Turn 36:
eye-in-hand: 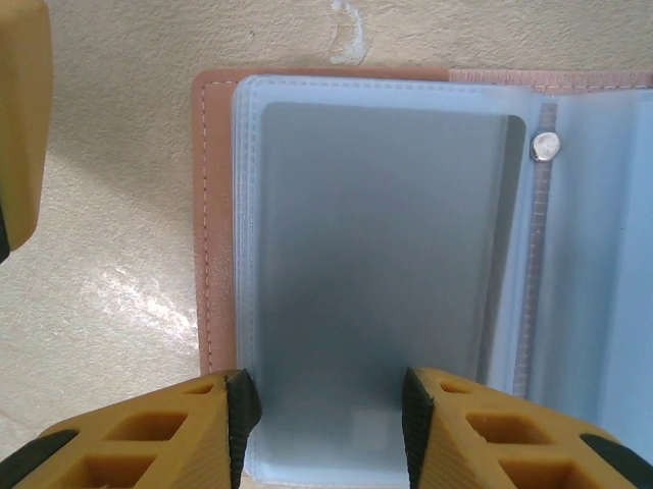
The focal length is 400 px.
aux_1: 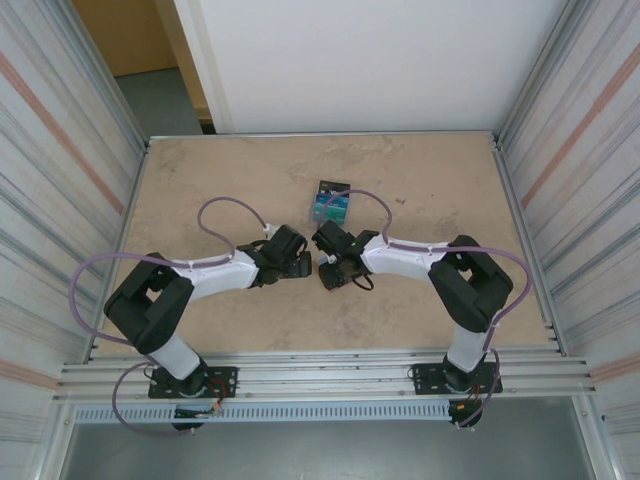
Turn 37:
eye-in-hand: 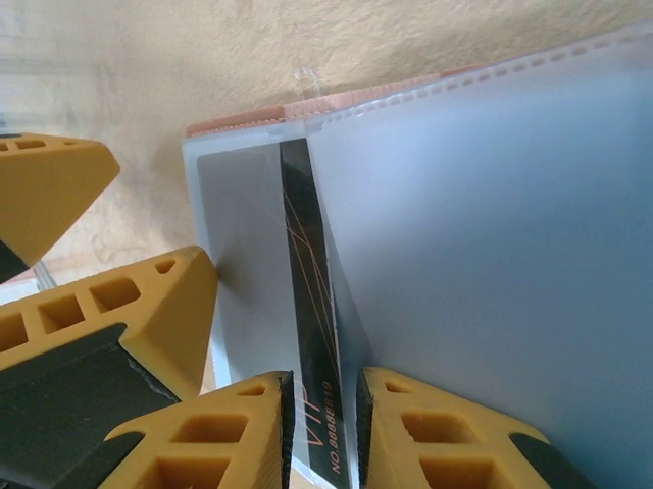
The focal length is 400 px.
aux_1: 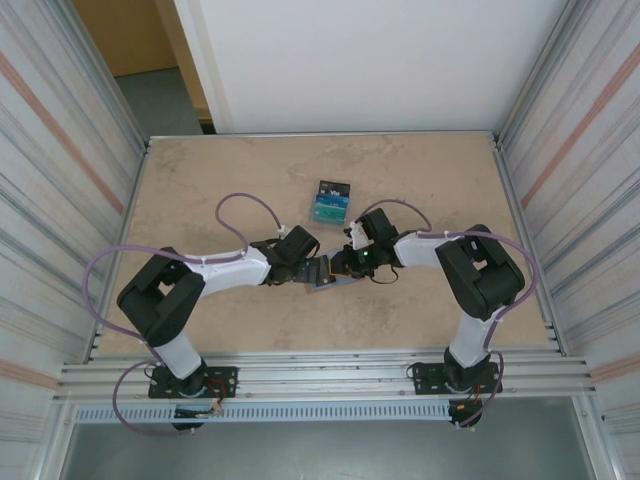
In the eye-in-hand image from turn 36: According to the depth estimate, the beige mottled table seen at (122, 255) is 104 millimetres from the camera.
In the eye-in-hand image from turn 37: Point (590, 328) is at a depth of 57 millimetres.
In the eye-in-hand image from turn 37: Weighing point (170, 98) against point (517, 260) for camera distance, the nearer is point (517, 260).
